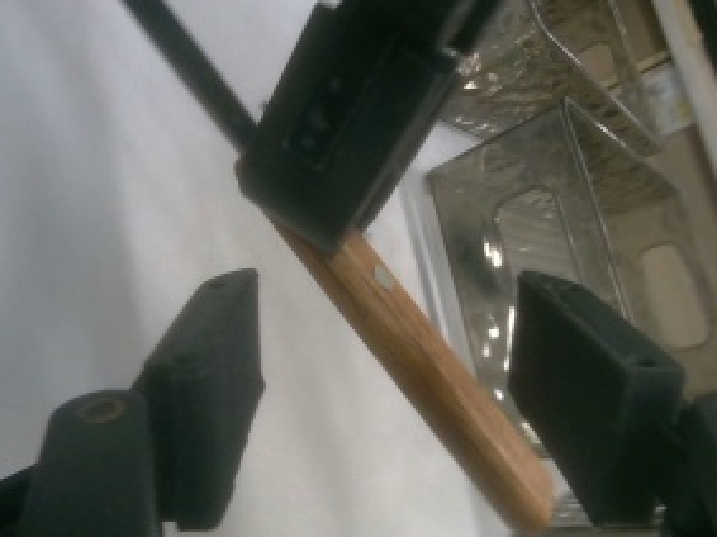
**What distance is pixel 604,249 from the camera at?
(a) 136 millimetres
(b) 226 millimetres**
b

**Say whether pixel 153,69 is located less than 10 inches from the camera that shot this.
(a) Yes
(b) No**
a

